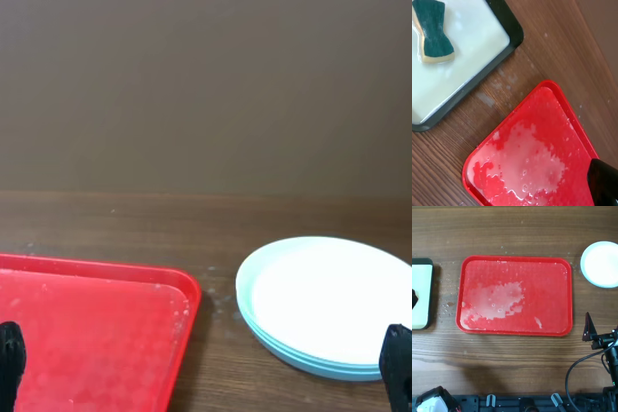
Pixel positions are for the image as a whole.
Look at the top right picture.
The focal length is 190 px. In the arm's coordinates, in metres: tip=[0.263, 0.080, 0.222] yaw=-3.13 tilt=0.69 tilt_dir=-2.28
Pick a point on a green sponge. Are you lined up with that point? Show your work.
Green sponge: at (431, 30)
Where the gripper would land if lowered straight down: (428, 131)
Error right in the picture ~ 0.003 m
Error up in the picture ~ 0.154 m
Picture right, in the arm's axes = (cos(yaw), sin(yaw)) = (cos(-3.13), sin(-3.13)) = (-1.000, -0.012)
Picture up, in the arm's axes = (-sin(yaw), cos(yaw)) = (0.012, -1.000)
Move = error right * picture right + error up * picture up = 0.003 * (-1.000, -0.012) + 0.154 * (0.012, -1.000) = (-0.001, -0.154) m
Target = tip + move = (0.263, 0.080) + (-0.001, -0.154) = (0.262, -0.074) m
Length of the move = sqrt((-0.001)**2 + (-0.154)**2) = 0.154 m
Lined up (within 0.02 m)? 0.154 >= 0.02, so no
